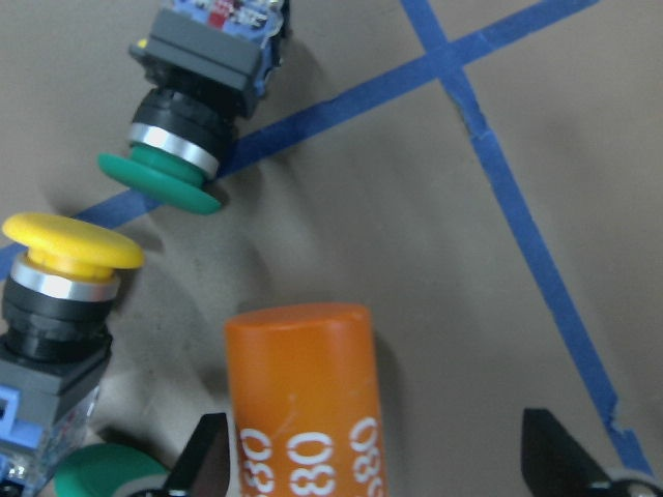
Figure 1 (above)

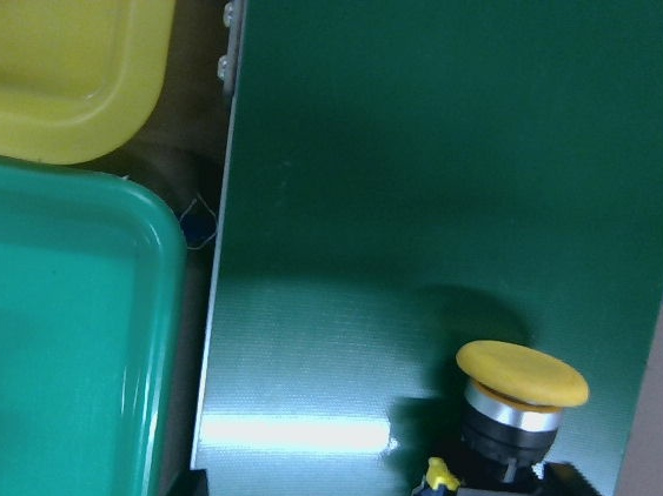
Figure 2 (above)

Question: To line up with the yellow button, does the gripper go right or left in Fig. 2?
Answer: right

